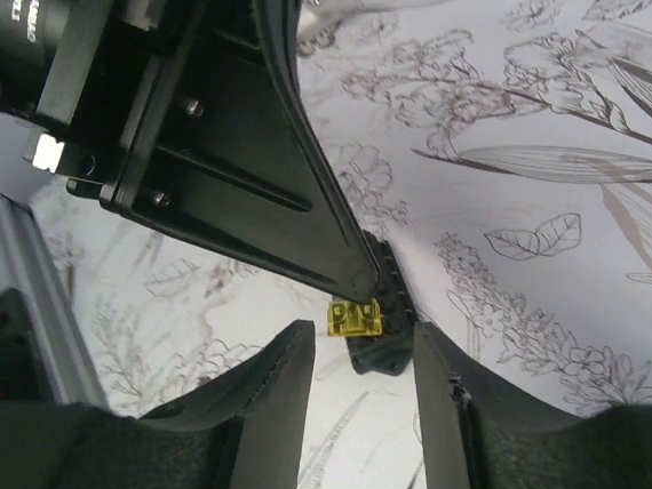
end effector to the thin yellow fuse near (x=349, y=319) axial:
0.9 centimeters
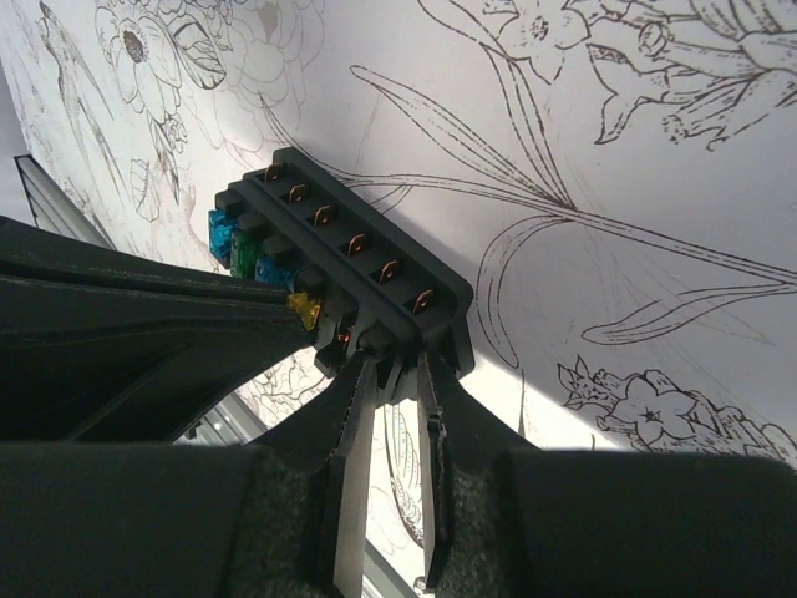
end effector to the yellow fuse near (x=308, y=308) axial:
1.4 centimeters
